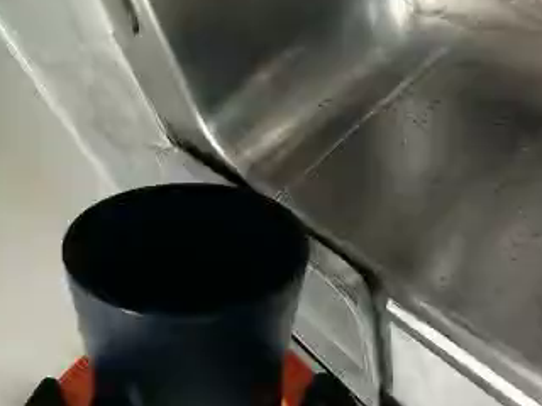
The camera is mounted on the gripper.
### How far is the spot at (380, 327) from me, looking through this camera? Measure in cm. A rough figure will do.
Around 34 centimeters

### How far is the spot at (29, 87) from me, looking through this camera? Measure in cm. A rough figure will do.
Around 43 centimeters

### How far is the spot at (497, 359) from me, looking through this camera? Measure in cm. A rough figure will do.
Around 24 centimeters

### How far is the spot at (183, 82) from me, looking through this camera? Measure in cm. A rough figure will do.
Around 38 centimeters

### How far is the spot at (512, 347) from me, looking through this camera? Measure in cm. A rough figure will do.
Around 24 centimeters

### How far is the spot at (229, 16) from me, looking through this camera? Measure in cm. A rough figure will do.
Around 37 centimeters

